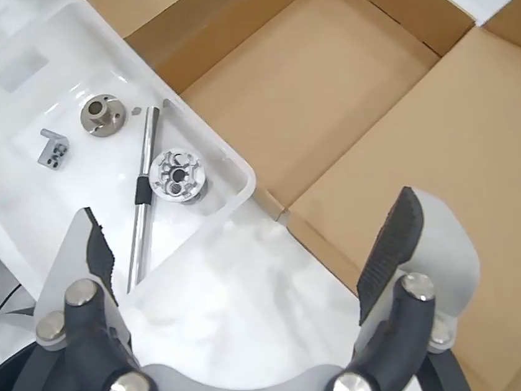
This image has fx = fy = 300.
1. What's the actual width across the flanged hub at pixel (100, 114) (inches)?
2.0 in
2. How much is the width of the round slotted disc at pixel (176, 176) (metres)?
0.066 m
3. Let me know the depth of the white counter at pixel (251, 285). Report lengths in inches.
13.2 in
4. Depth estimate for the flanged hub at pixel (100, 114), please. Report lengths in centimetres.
35.4 cm
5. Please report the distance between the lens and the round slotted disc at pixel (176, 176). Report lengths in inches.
13.5 in
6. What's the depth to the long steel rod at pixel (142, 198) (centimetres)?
34.2 cm
